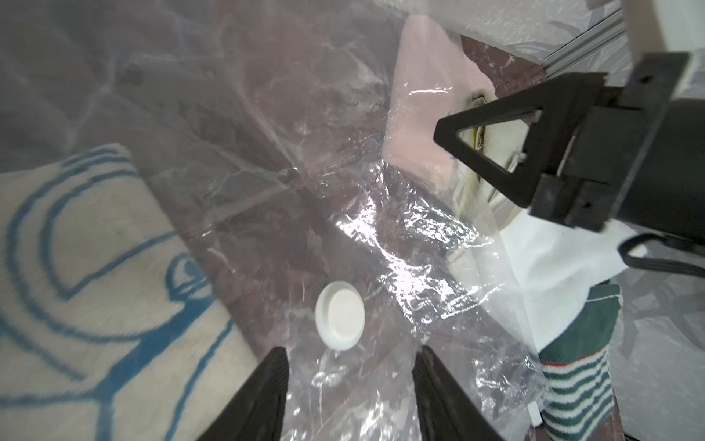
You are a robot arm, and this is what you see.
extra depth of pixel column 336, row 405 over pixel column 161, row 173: 3 centimeters
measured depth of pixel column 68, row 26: 17 centimeters
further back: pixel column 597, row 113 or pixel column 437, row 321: pixel column 437, row 321
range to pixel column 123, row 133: 18 centimeters
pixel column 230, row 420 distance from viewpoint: 6 centimeters
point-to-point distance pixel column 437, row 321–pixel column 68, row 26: 40 centimeters
